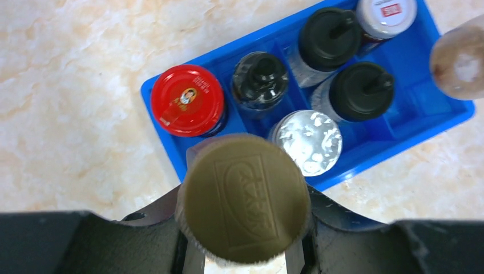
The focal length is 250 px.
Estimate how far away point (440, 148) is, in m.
0.372
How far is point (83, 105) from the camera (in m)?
0.357
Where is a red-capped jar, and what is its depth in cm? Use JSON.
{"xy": [189, 108], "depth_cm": 22.1}
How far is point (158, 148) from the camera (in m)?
0.360
